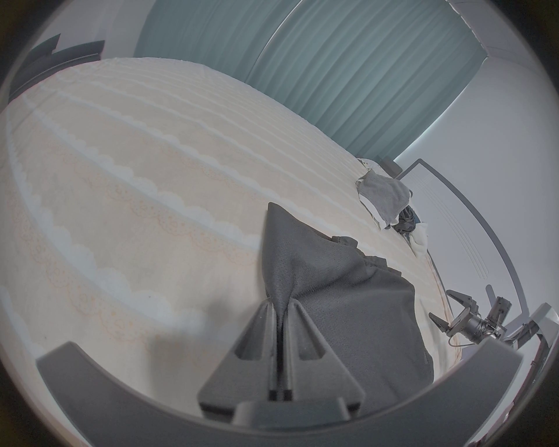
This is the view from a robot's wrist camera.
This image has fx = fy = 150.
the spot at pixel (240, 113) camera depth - 312 mm
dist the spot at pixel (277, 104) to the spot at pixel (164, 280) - 1040 mm
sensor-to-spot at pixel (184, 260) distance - 92 mm
